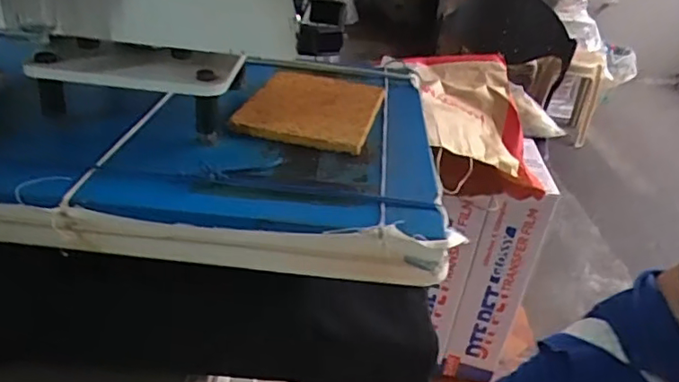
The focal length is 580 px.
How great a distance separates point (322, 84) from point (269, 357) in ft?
1.092

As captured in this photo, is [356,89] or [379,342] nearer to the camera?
[379,342]

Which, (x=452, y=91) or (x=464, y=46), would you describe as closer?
(x=452, y=91)

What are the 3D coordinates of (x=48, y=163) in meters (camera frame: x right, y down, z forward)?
(-0.252, -0.024, 0.503)

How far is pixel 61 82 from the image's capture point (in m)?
0.535

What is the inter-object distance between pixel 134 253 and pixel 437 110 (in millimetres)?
875

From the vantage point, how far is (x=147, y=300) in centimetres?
53.8

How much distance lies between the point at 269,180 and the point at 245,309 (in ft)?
0.433

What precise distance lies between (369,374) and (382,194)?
185mm

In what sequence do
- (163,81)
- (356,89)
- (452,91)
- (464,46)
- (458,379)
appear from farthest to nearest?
(464,46), (458,379), (452,91), (356,89), (163,81)

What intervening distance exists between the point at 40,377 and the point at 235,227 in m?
0.267

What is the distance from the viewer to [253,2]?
20.41 inches

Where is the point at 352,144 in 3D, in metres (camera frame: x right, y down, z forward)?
(0.013, -0.046, 0.582)

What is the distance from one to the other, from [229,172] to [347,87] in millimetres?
253

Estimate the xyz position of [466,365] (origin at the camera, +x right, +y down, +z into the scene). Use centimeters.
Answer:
(37.0, 50.9, 169.1)

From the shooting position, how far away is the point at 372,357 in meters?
0.562

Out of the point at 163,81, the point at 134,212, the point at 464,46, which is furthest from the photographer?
the point at 464,46

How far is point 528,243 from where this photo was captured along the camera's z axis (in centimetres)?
145.2

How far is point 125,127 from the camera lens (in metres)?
0.560

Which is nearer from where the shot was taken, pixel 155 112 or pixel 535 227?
pixel 155 112

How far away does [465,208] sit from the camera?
4.485 ft

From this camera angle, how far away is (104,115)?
0.561 m

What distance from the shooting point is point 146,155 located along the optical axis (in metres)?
0.526
